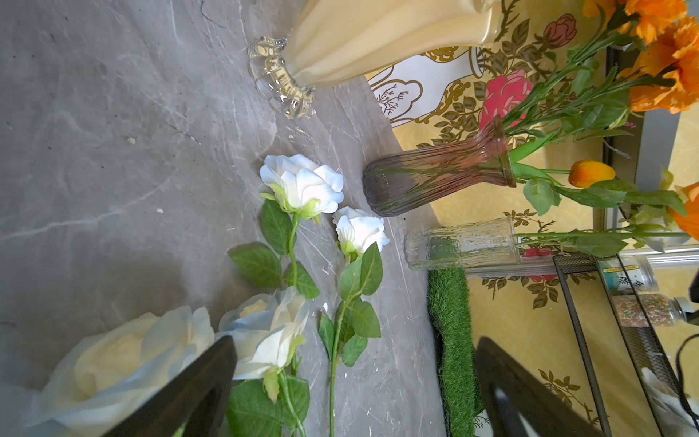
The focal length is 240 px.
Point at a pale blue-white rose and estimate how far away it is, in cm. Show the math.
Pixel: (307, 185)
Endpoints: (260, 169), (340, 202)
Size in pixels = √((340 − 260)² + (202 − 169)²) = 87 px
Real size ≈ 8.7 cm
Distance from the camera = focal length × real size / size in pixels = 240 × 8.7 / 87 = 24.0 cm
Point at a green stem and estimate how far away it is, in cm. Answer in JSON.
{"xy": [295, 216], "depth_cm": 26.0}
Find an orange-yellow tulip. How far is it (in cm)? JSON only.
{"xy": [588, 172], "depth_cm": 31.4}
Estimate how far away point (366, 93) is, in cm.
51.3
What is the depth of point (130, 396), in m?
0.110
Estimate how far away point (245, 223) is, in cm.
23.5
